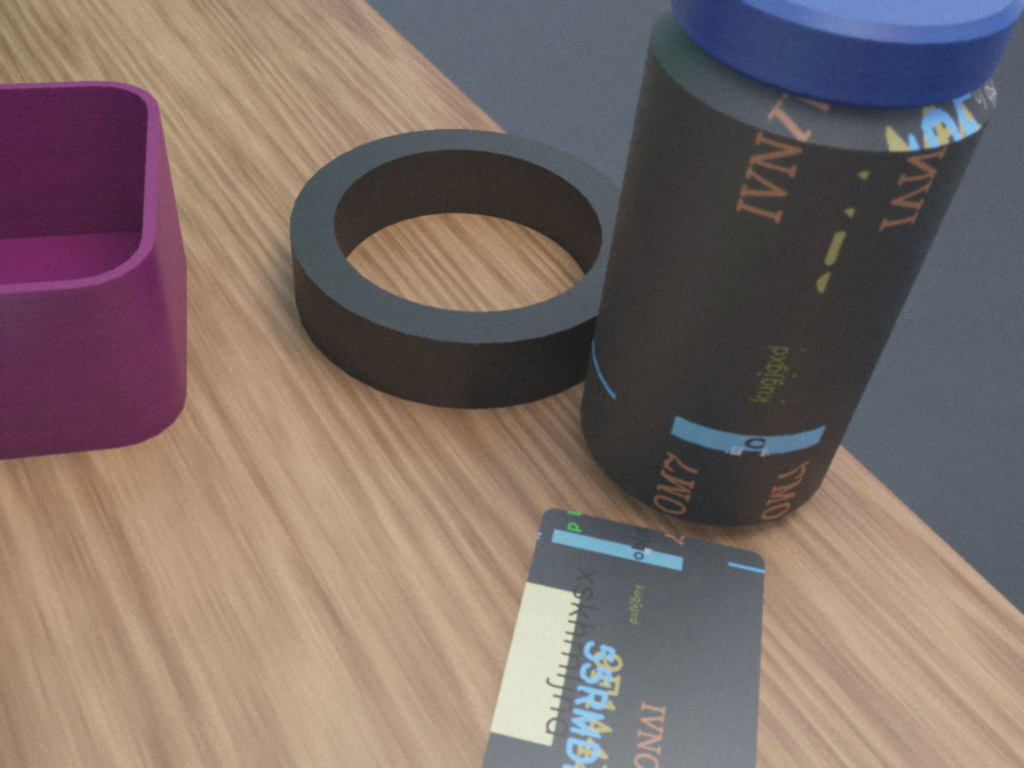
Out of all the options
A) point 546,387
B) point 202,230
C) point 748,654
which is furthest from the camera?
point 202,230

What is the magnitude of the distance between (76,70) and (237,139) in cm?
7.6

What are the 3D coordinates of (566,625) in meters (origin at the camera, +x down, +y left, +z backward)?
(0.054, -0.012, -0.229)

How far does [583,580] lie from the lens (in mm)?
238

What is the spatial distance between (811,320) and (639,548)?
74 millimetres

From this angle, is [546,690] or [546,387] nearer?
[546,690]

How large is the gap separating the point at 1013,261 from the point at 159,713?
1.485 metres

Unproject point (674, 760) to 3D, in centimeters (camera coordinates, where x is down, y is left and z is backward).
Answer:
(7.6, -3.3, -20.9)

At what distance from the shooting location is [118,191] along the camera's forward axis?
0.300m

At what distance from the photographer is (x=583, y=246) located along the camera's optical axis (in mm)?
316

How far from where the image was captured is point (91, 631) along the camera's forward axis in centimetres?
21.9

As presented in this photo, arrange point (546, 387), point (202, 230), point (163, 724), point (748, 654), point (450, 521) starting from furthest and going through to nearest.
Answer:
point (202, 230), point (546, 387), point (450, 521), point (748, 654), point (163, 724)

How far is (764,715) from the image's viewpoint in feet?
0.717

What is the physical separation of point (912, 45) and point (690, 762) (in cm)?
14.0

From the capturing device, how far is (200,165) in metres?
0.343

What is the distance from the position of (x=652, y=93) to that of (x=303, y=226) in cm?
12.4

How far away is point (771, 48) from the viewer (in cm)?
16.9

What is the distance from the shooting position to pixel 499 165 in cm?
32.2

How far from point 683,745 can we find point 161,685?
4.24 inches

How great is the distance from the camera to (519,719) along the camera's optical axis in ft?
0.697

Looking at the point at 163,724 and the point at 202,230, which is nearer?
the point at 163,724

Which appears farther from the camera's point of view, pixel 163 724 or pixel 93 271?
pixel 93 271

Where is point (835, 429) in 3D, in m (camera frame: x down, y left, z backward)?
(0.010, -0.073, -0.233)
